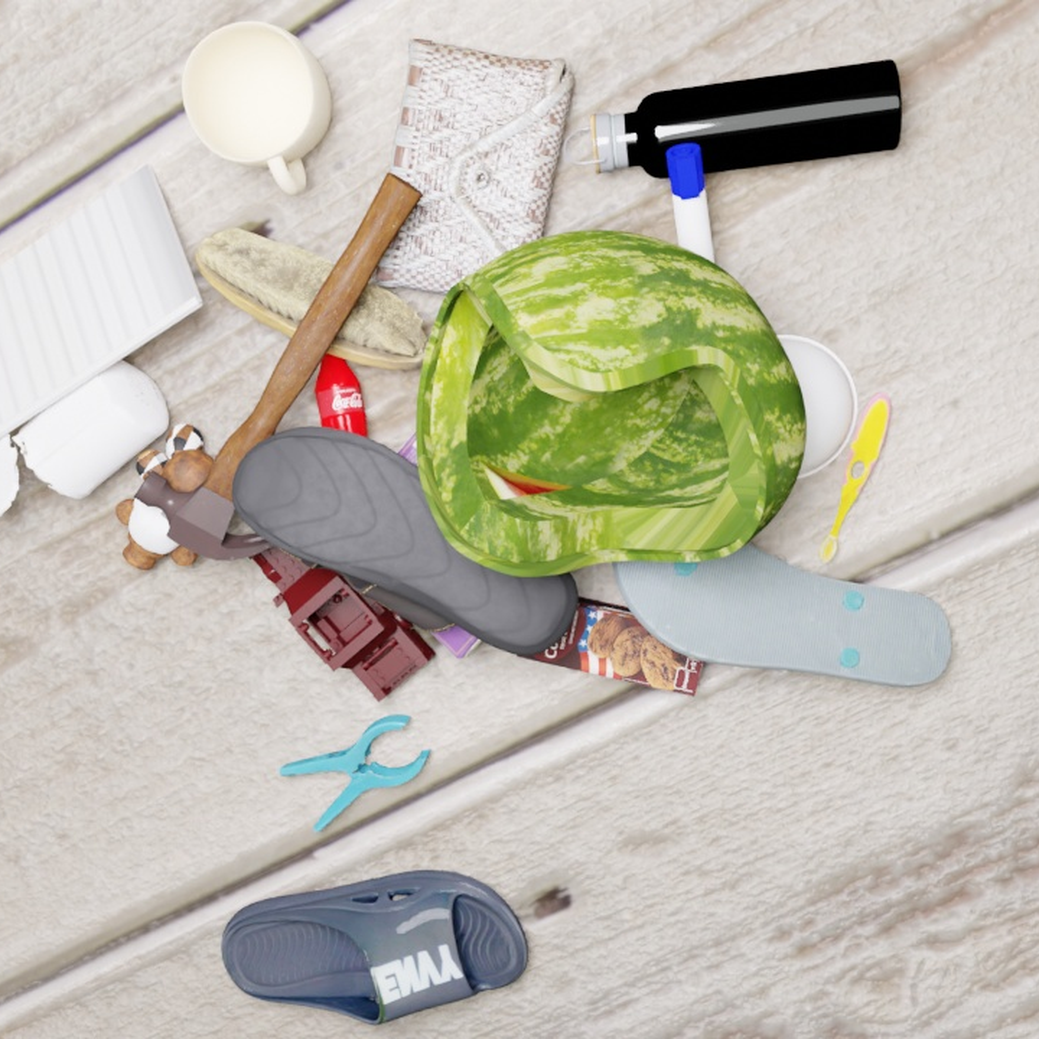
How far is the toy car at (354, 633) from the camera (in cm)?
105.3
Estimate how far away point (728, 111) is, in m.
0.91
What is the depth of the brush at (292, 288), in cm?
100.8
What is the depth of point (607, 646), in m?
1.02
